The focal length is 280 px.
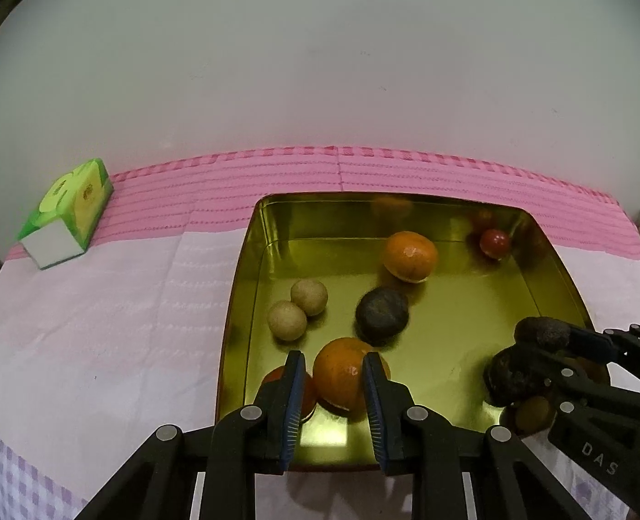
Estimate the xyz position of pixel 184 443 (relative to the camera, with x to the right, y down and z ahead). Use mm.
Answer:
(-41, 53, 64)

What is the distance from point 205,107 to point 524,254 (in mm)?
396

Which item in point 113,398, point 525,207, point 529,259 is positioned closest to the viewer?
point 113,398

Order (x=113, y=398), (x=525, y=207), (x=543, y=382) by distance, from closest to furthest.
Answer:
1. (x=543, y=382)
2. (x=113, y=398)
3. (x=525, y=207)

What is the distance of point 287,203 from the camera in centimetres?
20.7

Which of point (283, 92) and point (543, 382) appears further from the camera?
point (283, 92)

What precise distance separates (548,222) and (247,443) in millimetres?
389

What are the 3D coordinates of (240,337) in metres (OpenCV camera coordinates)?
(-0.045, 0.044, 0.152)

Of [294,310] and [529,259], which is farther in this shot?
[529,259]

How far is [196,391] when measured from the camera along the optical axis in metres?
0.153

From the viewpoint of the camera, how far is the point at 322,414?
14.5 cm

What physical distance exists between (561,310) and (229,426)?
23.3 cm

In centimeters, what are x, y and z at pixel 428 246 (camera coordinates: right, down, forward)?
(7.8, -1.1, 19.2)

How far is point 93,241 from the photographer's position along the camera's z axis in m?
0.255

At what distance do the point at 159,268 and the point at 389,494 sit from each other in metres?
0.245

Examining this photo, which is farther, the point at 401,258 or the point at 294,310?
the point at 401,258

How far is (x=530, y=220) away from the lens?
0.642 ft

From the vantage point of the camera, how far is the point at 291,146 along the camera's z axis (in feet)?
1.155

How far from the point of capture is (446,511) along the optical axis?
3.6 cm

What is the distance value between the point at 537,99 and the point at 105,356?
57.6cm

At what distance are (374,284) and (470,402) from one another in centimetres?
11.1

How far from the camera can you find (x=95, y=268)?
0.225m

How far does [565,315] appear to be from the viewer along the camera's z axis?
0.152 m
